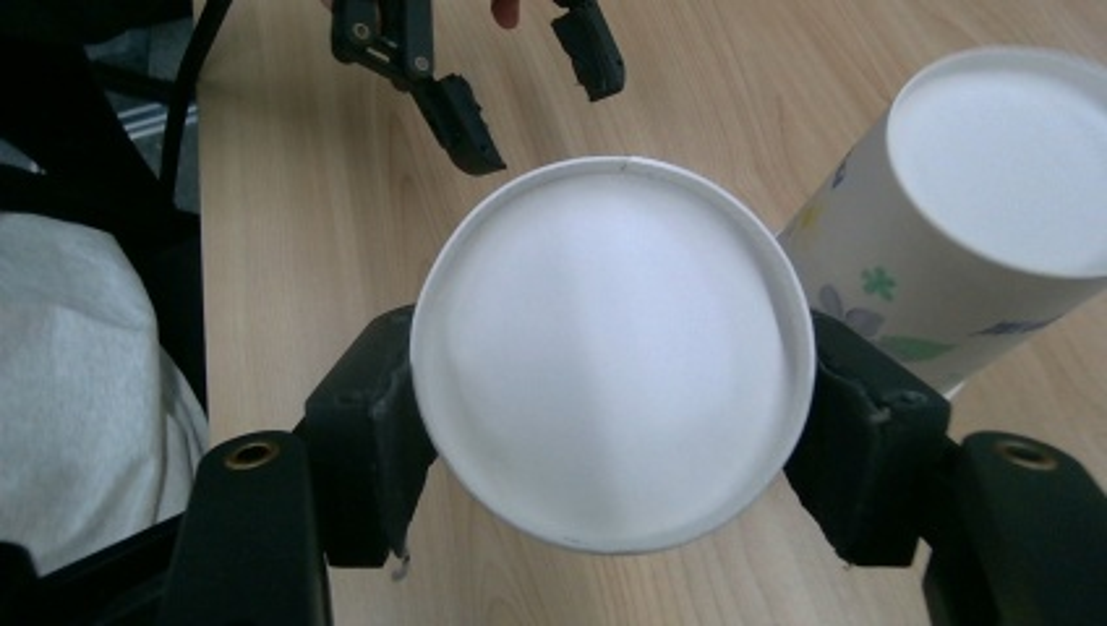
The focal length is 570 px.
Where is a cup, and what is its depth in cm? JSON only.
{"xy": [943, 241], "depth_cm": 10.5}
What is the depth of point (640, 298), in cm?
7.7
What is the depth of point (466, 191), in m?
0.328
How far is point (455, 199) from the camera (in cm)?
32.6
